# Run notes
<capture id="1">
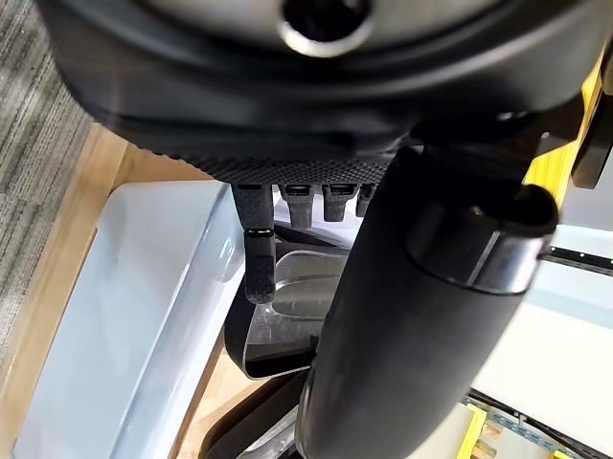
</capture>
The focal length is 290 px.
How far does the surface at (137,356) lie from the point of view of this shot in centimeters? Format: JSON {"value_cm": 24.9}
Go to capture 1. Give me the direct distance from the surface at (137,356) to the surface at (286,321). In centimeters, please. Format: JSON {"value_cm": 14.2}
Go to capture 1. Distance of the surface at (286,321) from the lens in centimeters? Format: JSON {"value_cm": 33.0}
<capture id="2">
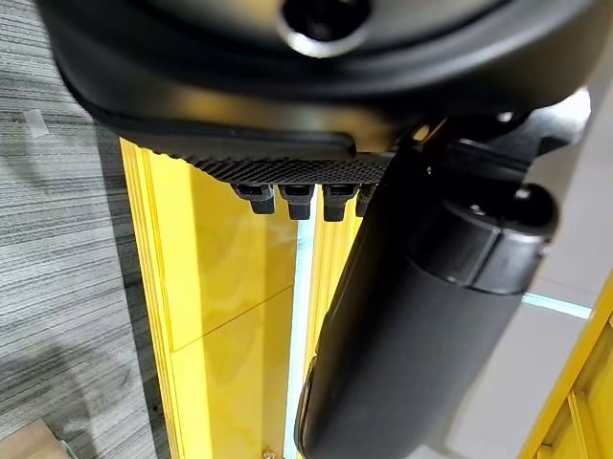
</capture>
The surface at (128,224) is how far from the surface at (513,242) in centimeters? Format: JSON {"value_cm": 79.0}
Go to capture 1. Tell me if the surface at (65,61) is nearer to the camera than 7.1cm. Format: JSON {"value": true}
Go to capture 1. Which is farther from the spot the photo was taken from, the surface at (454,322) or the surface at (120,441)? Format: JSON {"value": "surface at (120,441)"}
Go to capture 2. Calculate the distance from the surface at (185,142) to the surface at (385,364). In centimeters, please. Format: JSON {"value_cm": 7.0}
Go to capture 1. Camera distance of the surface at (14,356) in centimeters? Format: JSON {"value_cm": 47.6}
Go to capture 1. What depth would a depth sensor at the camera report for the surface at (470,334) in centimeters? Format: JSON {"value_cm": 6.9}
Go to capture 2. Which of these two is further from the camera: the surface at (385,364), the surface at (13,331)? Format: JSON {"value": "surface at (13,331)"}
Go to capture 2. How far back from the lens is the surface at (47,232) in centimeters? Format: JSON {"value_cm": 55.8}
